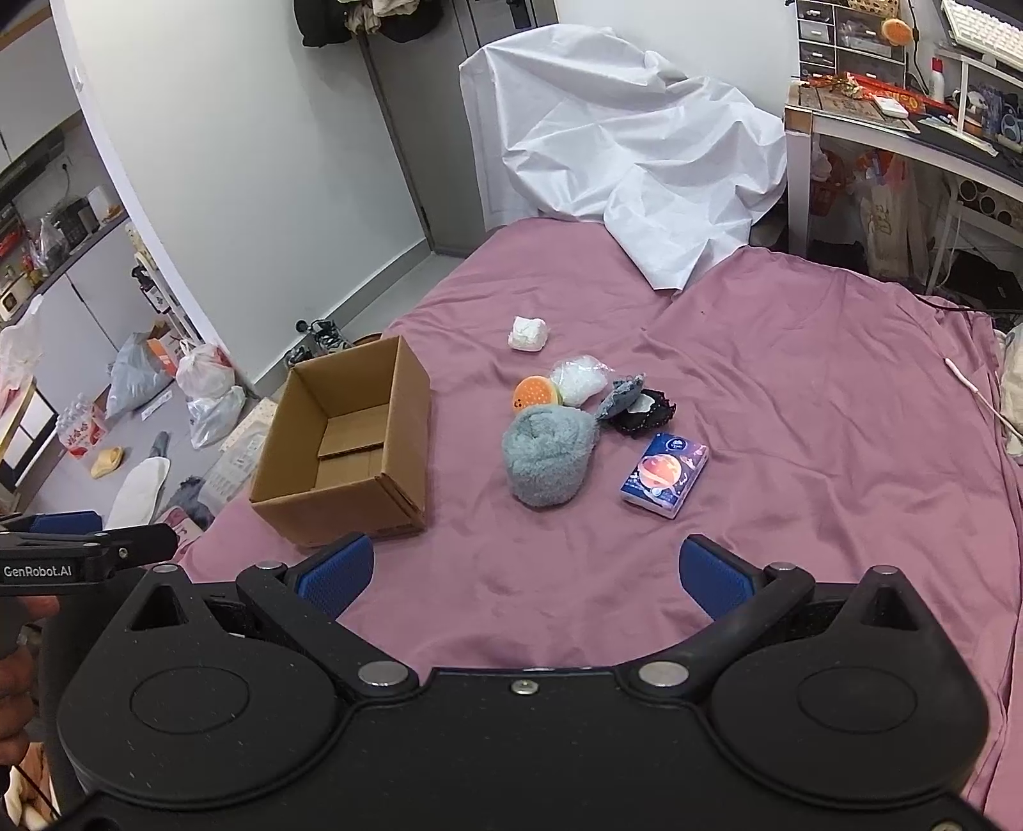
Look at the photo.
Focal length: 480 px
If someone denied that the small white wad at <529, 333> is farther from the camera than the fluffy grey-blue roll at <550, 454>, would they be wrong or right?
Wrong.

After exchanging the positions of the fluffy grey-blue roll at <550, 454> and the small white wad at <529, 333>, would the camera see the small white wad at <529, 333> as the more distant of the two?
No.

